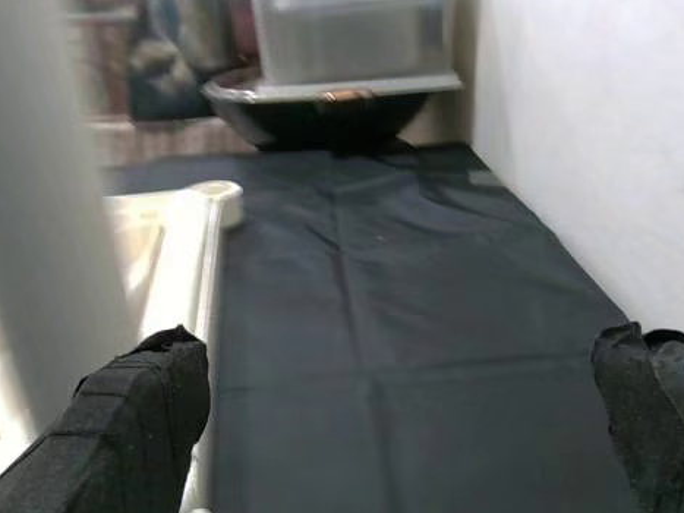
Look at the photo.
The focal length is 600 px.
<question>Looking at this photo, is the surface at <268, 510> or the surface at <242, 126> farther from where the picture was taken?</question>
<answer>The surface at <242, 126></answer>
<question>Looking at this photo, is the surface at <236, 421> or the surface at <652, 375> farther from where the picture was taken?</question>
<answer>The surface at <236, 421></answer>
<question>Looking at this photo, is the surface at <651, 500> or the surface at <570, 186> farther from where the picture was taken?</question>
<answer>The surface at <570, 186></answer>
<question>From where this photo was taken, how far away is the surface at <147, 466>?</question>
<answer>0.079 meters</answer>
